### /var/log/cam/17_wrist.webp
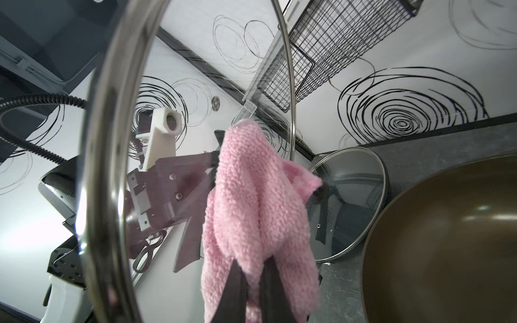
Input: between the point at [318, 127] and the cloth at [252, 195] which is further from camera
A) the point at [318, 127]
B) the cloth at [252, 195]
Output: A) the point at [318, 127]
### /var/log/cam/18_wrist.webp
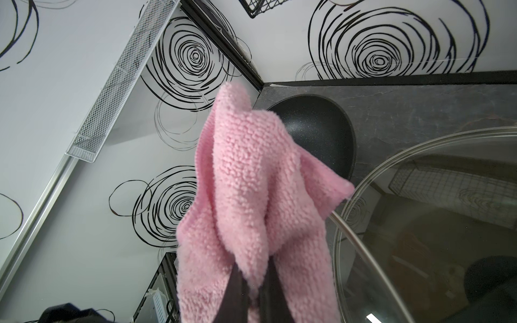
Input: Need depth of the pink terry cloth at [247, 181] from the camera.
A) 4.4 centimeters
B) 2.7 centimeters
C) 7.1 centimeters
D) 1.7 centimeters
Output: C) 7.1 centimeters
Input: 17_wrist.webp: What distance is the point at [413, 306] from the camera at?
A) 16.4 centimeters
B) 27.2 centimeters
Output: B) 27.2 centimeters
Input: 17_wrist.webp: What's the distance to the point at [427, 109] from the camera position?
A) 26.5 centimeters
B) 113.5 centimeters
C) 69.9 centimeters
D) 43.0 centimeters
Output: D) 43.0 centimeters
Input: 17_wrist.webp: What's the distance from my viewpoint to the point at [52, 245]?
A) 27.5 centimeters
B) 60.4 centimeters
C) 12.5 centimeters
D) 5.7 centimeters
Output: B) 60.4 centimeters
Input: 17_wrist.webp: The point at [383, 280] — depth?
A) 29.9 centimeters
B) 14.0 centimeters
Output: A) 29.9 centimeters
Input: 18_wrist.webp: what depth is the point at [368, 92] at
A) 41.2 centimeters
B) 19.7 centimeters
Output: A) 41.2 centimeters
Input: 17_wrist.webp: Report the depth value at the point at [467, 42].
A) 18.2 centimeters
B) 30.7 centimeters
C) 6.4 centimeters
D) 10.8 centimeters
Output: B) 30.7 centimeters
